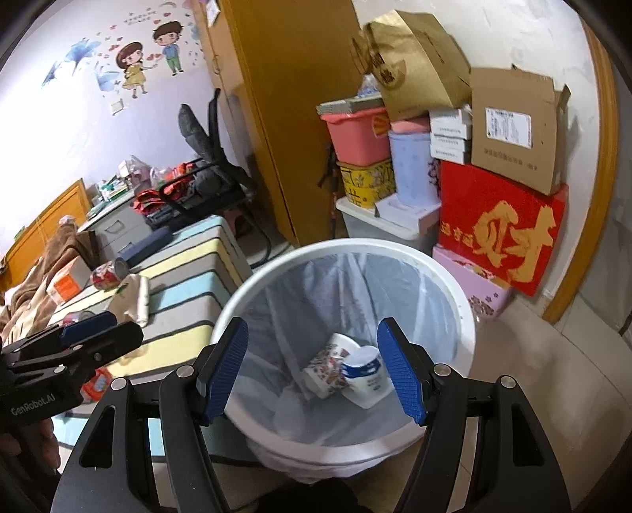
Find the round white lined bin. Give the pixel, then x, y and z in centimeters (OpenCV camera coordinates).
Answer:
(466,316), at (12.4, 4.8, 16.8)

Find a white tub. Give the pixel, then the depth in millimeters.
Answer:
(366, 377), 258 millimeters

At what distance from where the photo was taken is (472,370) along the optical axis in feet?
1.81

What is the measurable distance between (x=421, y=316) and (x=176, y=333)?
282mm

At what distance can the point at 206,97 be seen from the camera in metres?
1.19

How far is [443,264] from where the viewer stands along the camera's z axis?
29.46 inches

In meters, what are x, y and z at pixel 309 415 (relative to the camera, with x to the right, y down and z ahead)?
(-0.007, 0.184, 0.240)

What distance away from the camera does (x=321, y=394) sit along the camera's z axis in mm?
271

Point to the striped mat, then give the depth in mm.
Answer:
(190, 284), 313 mm

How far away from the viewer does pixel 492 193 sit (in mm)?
495

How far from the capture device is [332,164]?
0.95m

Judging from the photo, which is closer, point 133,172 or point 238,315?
point 238,315

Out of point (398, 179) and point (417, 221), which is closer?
point (417, 221)

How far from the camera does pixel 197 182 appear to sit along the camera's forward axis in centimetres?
87.5

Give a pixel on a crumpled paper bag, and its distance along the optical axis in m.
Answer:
(132, 296), 0.280 m

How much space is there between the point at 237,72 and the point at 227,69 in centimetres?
15.5

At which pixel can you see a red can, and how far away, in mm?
[106, 274], 338 mm

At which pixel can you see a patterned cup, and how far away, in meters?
(326, 371), 0.280 meters

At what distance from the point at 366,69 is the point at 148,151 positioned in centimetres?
135.8

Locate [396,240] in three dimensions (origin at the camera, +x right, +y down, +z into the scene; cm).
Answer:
(27.9, -5.7, 80.9)

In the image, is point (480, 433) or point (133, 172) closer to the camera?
point (480, 433)

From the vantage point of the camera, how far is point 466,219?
62.0 cm

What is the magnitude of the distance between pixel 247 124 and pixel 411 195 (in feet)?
2.26
